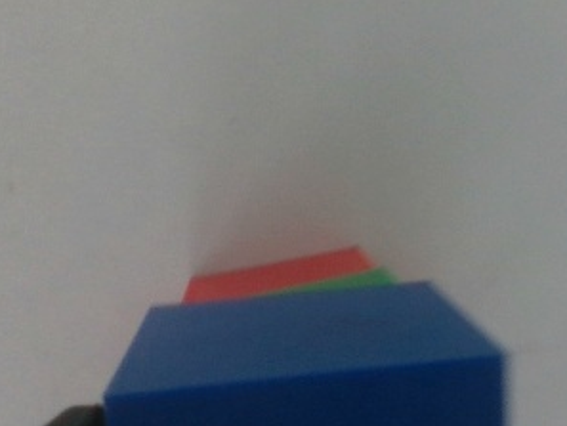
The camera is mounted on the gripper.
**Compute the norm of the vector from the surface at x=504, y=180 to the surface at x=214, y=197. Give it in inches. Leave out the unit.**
3.5

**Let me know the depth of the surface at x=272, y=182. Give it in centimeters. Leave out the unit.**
25.6

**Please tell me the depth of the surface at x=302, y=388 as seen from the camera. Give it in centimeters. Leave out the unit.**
12.3

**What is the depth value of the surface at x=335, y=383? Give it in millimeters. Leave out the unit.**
123

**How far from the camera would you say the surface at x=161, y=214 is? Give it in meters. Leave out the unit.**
0.253

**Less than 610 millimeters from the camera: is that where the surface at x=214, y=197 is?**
Yes.

